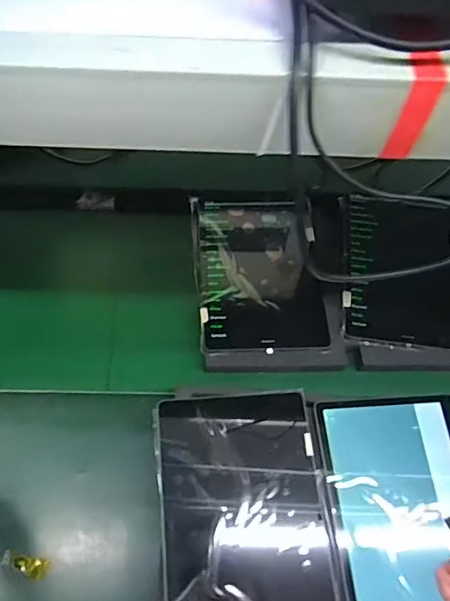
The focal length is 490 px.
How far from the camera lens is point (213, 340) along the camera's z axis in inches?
24.71

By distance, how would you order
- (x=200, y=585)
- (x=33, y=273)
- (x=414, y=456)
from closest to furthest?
(x=200, y=585)
(x=414, y=456)
(x=33, y=273)

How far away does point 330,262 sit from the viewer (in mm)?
680

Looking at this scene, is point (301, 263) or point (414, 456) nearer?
point (414, 456)

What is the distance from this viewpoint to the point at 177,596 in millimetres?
452

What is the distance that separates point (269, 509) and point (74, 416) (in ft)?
0.855

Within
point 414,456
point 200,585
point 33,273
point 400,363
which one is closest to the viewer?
point 200,585

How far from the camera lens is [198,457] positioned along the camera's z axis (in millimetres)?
510

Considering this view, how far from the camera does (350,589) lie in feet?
1.540

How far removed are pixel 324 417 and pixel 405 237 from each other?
1.039ft

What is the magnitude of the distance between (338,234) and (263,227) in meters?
0.104

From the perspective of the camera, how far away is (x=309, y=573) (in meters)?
0.473

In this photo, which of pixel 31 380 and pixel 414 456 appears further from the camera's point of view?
pixel 31 380

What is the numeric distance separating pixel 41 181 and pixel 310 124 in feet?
1.801

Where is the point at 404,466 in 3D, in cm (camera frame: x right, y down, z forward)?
(18.9, 17.6, 52.6)

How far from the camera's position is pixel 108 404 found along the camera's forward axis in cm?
59.9

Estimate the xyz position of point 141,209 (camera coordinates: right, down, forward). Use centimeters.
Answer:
(-12.5, -13.5, 73.6)

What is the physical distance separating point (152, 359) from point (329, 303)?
24.2cm

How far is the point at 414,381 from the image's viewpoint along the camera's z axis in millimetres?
649

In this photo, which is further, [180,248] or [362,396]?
[180,248]

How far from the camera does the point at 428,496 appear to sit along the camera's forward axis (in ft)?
1.696

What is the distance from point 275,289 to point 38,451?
0.363m

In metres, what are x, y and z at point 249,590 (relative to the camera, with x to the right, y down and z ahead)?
(0.023, 0.278, 0.462)
